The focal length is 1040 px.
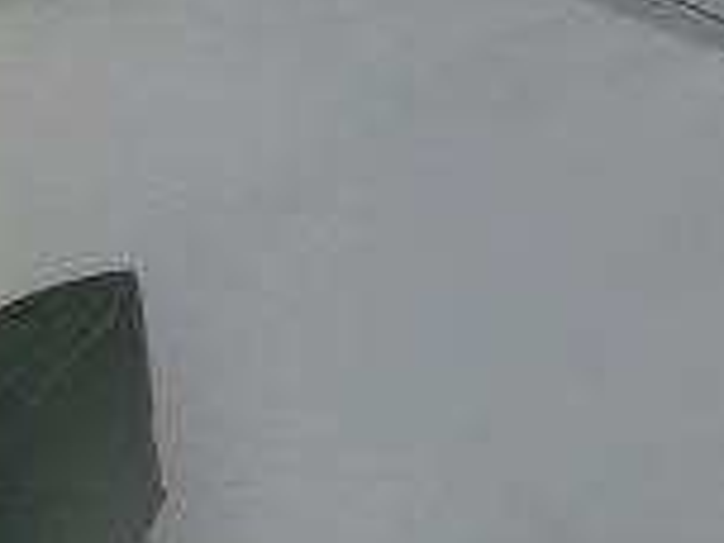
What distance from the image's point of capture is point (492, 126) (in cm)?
30.2

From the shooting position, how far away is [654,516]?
0.185m

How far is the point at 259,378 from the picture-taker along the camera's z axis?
9.19 inches

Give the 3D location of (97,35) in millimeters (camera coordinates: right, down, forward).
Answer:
(-95, -86, 393)

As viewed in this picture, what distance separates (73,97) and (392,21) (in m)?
0.110

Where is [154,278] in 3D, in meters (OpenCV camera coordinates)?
(-0.051, 0.002, 0.270)

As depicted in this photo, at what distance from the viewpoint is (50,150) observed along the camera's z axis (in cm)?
32.9

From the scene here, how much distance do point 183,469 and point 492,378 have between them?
6.6cm

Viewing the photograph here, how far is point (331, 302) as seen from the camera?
25.0 centimetres

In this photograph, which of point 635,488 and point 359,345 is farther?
point 359,345

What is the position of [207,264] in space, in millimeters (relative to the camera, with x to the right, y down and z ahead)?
(-38, -2, 271)

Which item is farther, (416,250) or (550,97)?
(550,97)

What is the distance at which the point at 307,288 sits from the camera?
256 millimetres

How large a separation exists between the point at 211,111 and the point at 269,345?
0.118 m

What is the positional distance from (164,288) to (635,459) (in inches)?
5.00

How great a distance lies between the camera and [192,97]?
0.344 meters

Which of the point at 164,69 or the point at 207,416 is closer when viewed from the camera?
the point at 207,416

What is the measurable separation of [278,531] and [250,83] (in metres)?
0.185

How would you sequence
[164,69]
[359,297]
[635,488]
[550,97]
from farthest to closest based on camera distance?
[164,69] → [550,97] → [359,297] → [635,488]

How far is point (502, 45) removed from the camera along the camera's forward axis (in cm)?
34.1

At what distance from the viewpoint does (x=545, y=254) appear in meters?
0.250

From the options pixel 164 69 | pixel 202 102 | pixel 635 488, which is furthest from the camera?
pixel 164 69
